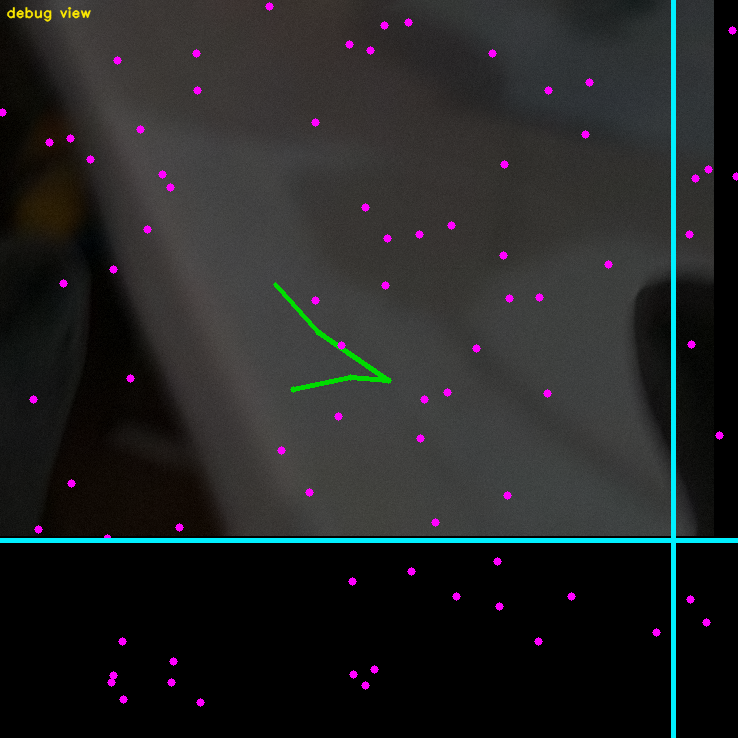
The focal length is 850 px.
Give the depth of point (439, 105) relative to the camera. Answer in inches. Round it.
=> approximately 11 inches
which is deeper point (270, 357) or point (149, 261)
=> point (149, 261)
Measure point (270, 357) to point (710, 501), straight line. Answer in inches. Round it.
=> approximately 4 inches
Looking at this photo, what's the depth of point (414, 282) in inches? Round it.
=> approximately 8 inches
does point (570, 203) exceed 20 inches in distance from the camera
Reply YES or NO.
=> NO
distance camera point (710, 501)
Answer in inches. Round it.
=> approximately 3 inches
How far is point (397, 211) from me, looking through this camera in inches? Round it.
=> approximately 9 inches
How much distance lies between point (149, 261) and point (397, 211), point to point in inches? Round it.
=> approximately 3 inches
